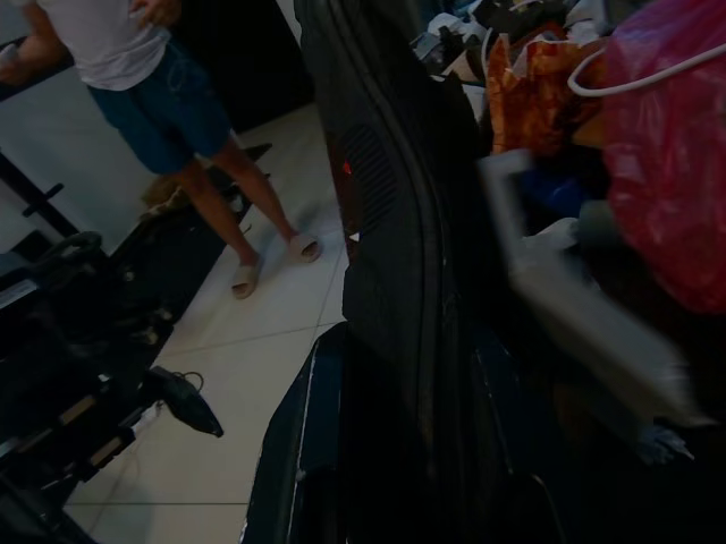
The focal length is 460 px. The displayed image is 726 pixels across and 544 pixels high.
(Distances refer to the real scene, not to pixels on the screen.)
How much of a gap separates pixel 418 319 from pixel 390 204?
29mm

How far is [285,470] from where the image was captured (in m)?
0.07

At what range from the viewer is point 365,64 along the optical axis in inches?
4.25

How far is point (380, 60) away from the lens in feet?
0.35

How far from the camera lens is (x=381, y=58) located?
108 millimetres

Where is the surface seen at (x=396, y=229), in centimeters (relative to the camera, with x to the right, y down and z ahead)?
(0.7, -0.8, 9.8)

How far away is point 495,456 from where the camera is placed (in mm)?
65

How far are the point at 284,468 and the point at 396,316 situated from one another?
0.04m

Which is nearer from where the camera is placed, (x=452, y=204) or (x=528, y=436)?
(x=528, y=436)

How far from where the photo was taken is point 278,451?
68 millimetres

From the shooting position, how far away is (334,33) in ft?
0.36

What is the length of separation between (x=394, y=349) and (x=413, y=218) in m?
0.03

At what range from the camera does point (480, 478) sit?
6.8cm

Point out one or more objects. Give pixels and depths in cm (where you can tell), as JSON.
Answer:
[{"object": "person", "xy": [137, 57]}, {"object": "black strip", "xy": [386, 205], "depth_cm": 10.3}]

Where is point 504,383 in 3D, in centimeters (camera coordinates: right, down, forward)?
(2.2, 1.8, 7.2)

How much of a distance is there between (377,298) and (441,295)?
0.58 inches
